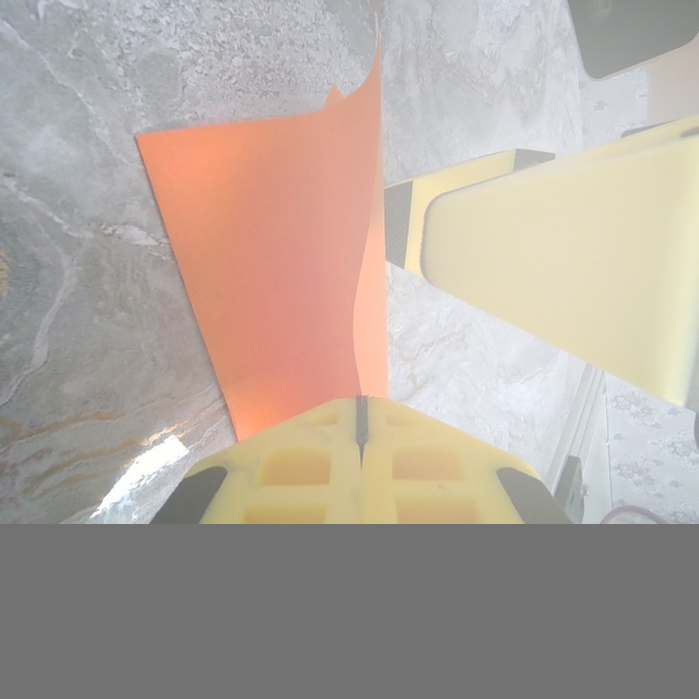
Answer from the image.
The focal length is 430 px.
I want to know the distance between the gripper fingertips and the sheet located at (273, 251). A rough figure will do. It measures 5 cm.
